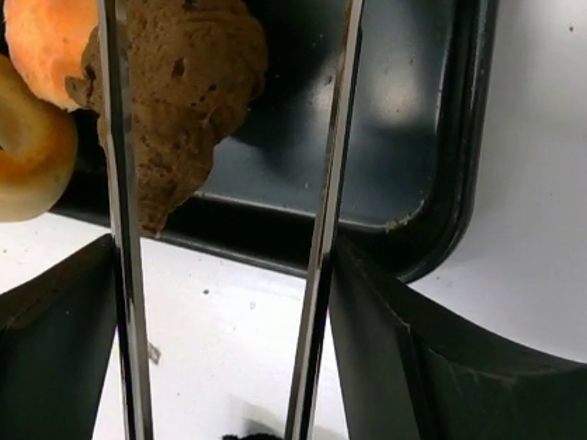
Operator: If I'm looking into the lens and want the brown croissant at 184,68 moved next to the orange roll at 51,4, do I move it to my left or right?
Robot: right
Operator: After a left-right flip of the picture, where would the brown croissant at 184,68 sit relative to the orange roll at 51,4: left or right?
Robot: left
Operator: Is the tray at 416,54 most distant from the right or left edge of the photo?
Robot: left
